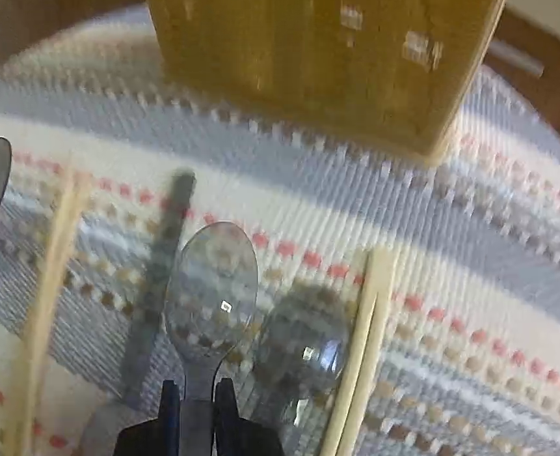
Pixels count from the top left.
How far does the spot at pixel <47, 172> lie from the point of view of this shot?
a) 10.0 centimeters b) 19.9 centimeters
b
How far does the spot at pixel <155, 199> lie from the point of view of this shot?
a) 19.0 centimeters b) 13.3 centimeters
a
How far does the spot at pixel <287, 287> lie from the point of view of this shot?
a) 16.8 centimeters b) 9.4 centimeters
a
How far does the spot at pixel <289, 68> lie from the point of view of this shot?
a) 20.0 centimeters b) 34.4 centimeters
a
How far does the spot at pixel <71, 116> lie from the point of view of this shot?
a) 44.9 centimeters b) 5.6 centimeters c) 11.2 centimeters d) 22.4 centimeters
d
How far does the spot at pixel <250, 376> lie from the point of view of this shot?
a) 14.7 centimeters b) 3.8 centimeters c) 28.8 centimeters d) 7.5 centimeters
a
